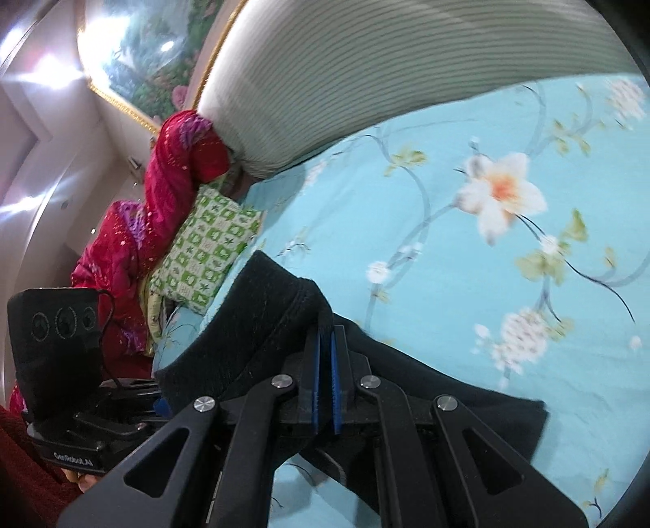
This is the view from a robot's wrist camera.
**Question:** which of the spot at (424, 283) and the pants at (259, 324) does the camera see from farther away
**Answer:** The spot at (424, 283).

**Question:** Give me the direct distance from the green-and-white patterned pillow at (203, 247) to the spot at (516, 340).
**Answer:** 67.6 cm.

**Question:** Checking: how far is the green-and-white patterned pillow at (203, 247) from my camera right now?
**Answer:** 62.0 cm.

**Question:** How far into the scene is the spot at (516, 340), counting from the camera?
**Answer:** 14.7 cm.

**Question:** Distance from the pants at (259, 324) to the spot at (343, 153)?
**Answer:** 37.5 cm.

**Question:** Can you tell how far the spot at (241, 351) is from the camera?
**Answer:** 12.3 cm.

